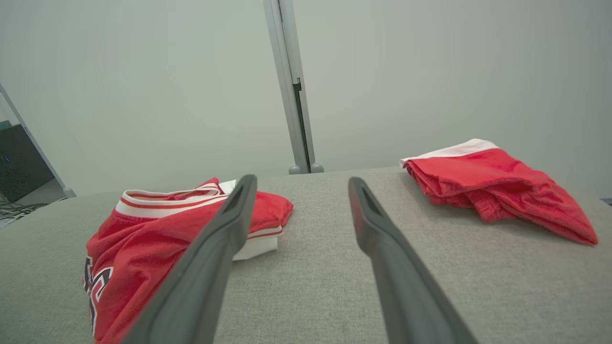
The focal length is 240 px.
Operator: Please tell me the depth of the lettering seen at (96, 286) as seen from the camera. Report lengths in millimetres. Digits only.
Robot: 178
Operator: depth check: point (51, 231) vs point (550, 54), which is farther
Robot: point (550, 54)
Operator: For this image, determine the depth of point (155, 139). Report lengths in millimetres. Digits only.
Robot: 741
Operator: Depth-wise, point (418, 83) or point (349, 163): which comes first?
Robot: point (418, 83)
